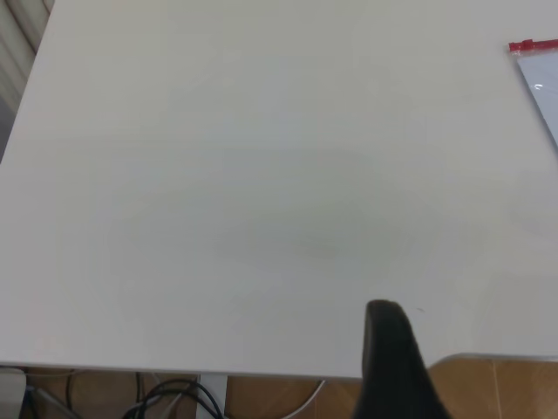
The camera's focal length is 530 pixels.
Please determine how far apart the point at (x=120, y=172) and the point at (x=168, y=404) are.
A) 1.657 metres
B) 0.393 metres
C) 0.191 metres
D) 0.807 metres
D
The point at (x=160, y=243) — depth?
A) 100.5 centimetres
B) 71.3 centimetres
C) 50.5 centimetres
C
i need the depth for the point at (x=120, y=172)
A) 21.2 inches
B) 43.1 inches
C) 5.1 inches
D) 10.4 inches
A
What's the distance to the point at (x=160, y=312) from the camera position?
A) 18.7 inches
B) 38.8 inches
A
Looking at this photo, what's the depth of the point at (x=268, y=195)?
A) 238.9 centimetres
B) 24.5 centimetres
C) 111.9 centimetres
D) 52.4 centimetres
D
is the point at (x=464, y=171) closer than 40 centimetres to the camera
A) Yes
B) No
B
